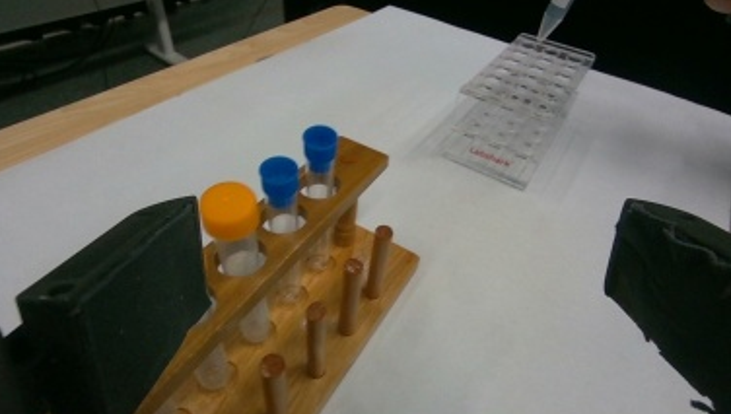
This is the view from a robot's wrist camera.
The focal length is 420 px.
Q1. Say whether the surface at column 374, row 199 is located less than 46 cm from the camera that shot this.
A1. Yes

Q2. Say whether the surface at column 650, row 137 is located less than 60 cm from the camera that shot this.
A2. Yes

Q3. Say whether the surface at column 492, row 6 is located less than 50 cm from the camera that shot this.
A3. No

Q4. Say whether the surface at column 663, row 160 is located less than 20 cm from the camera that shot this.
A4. No

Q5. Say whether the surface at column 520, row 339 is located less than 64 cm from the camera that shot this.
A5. Yes

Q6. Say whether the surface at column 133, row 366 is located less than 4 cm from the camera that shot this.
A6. No

